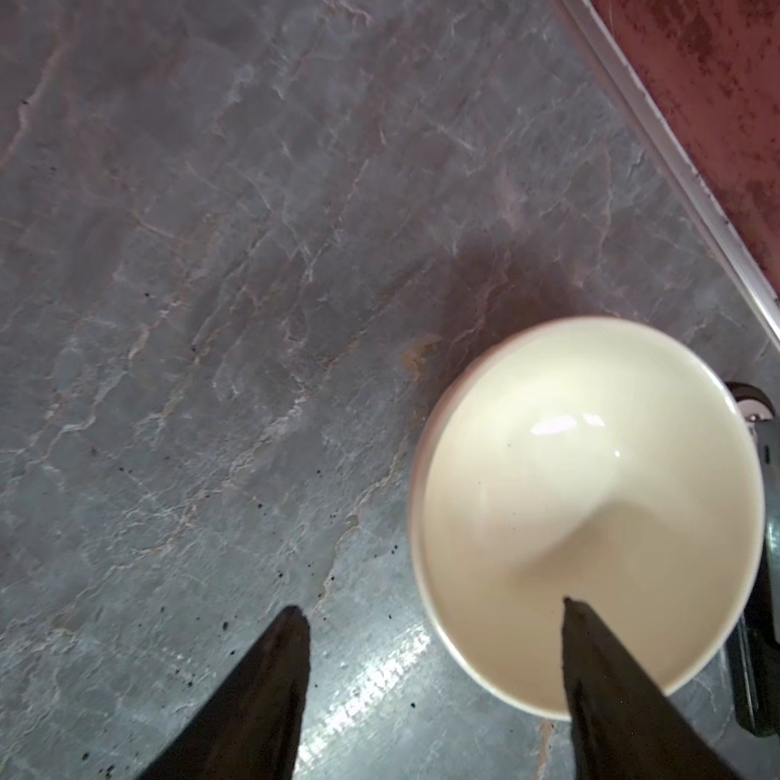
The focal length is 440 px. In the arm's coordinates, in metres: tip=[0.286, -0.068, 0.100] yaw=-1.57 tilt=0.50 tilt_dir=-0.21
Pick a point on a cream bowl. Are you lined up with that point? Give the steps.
Cream bowl: pixel (585, 478)
Going straight down, the gripper lands at: (415, 566)
Error right in the picture ≈ 0.075 m
Error up in the picture ≈ 0.016 m
Picture right, in the arm's axes = (cos(yaw), sin(yaw)) = (cos(-1.57), sin(-1.57)) = (0.001, -1.000)
Picture up, in the arm's axes = (-sin(yaw), cos(yaw)) = (1.000, 0.001)
Move = error right · picture right + error up · picture up = 0.075 · (0.001, -1.000) + 0.016 · (1.000, 0.001) = (0.016, -0.075) m
Target = tip + move = (0.286, -0.068) + (0.016, -0.075) = (0.302, -0.143) m
Distance to move = √(0.016² + (-0.075)²) = 0.077 m
Lined up (within 0.02 m)? 0.077 ≥ 0.02, so no
